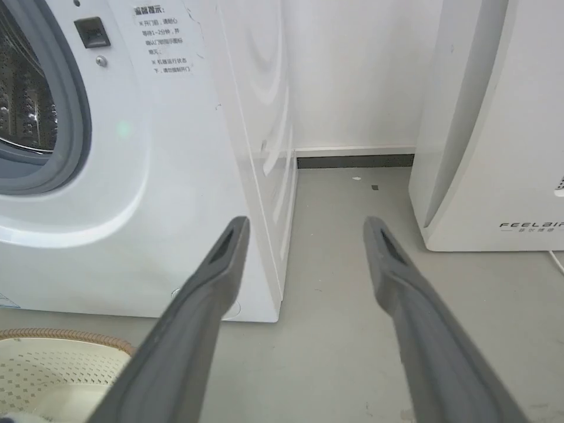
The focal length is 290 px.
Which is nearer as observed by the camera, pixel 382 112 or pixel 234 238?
pixel 234 238

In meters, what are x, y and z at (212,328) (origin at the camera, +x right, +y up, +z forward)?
(-0.018, -0.030, 0.075)

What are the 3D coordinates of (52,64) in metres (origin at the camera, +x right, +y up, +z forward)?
(-0.203, 0.129, 0.258)

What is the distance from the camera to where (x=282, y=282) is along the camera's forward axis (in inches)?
21.42

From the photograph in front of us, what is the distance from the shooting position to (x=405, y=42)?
2.048ft

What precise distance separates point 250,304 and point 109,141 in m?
0.308

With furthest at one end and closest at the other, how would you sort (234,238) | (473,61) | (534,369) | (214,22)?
1. (534,369)
2. (473,61)
3. (214,22)
4. (234,238)

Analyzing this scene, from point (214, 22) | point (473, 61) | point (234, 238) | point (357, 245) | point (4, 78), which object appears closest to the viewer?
point (234, 238)

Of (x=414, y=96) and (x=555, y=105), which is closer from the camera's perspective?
(x=555, y=105)

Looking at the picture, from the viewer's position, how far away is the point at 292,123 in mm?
779

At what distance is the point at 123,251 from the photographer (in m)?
0.410

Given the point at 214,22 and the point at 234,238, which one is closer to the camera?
the point at 234,238

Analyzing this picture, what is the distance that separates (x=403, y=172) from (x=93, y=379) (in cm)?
84.3

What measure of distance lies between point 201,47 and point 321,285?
48.6cm

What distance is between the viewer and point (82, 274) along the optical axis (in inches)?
18.35

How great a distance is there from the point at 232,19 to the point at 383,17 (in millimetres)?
483

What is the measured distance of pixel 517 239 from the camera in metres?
0.532

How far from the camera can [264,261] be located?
40.7 cm

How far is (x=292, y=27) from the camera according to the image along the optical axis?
25.37 inches

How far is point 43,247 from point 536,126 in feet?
2.351

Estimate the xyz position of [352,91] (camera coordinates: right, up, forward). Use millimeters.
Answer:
(178, 302, 720)

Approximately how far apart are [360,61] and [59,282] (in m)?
0.752

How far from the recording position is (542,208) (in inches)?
18.39
